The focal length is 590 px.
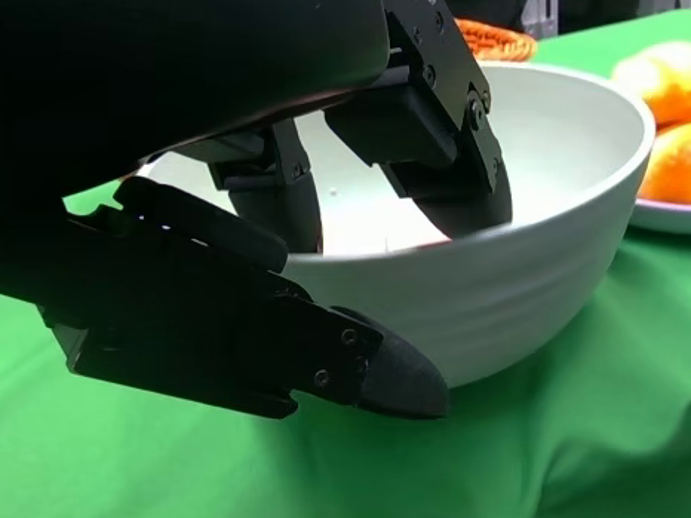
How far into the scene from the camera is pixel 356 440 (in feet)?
0.738

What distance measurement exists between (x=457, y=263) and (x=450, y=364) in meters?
0.047

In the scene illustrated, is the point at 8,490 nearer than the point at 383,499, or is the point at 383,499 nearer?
the point at 383,499

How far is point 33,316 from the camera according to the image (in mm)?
343

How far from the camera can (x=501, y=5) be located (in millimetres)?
1018

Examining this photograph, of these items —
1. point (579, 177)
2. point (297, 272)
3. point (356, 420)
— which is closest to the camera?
point (297, 272)

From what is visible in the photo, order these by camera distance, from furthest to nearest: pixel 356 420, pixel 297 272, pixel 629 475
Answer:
pixel 356 420, pixel 629 475, pixel 297 272

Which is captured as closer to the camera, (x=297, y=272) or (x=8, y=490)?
(x=297, y=272)

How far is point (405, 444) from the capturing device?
0.218m

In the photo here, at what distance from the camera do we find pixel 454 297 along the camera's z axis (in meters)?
0.174

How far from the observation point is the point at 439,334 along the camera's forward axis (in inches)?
7.23

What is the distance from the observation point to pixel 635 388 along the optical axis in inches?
8.63

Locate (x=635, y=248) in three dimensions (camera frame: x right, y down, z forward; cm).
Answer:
(15.5, -0.5, 29.7)

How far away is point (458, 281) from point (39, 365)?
233 mm

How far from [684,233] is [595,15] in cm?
127.3

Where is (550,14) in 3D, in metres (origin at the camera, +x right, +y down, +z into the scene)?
(0.391, -0.466, 1.055)

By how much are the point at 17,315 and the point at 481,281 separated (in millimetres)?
288

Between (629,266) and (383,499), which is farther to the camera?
(629,266)

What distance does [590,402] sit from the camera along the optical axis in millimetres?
217

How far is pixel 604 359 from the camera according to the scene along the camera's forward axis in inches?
9.25

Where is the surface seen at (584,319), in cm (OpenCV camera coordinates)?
(10.9, 2.8, 25.7)

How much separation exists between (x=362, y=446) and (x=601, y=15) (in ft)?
4.750
